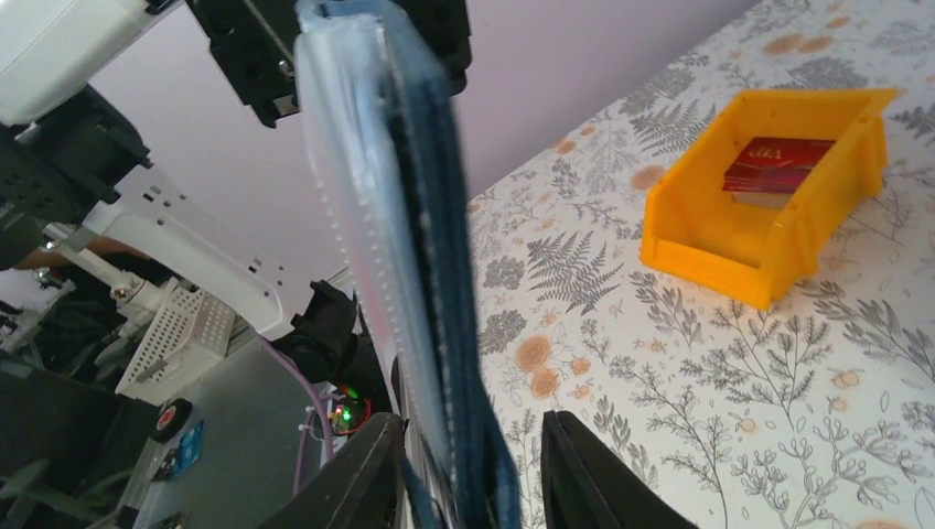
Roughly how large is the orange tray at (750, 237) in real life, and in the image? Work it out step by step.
Physical size ≈ 18.7 cm
Edge pixels: (691, 281), (848, 89)
Size in the image = √((848 − 691)² + (281 − 89)²) = 248 px
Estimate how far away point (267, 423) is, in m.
0.670
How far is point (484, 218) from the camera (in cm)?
70.5
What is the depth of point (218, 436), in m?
0.724
